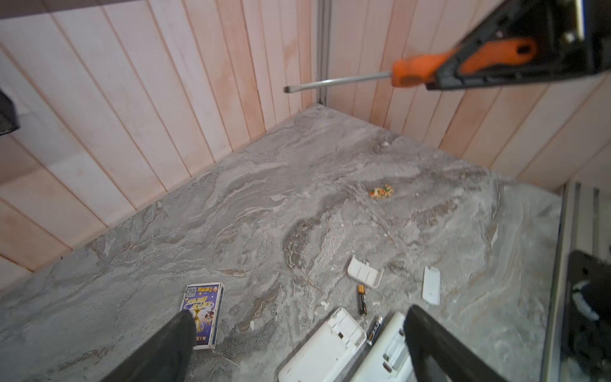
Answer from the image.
the screwdriver located at column 512, row 52 left/right of gripper = right
Image up/down needed from the tool axis for the screwdriver located at column 512, row 52 = up
viewer distance to the screwdriver located at column 512, row 52 (centimeters) = 15.1
